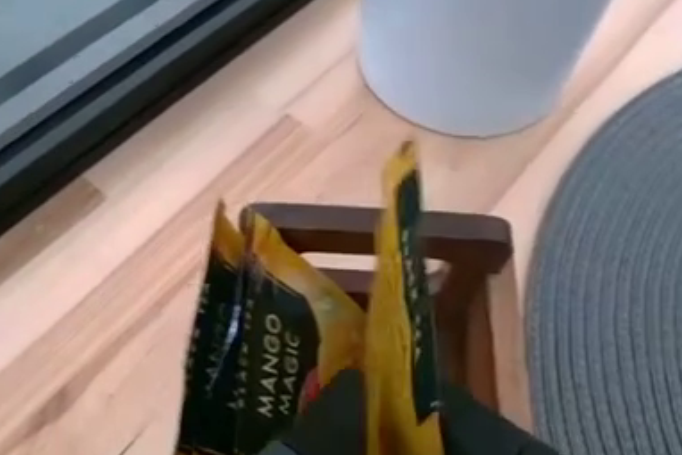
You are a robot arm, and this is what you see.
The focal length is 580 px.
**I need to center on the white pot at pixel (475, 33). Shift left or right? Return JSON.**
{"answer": "right"}

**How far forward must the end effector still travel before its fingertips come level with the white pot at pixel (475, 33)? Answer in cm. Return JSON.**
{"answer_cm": 12.1}

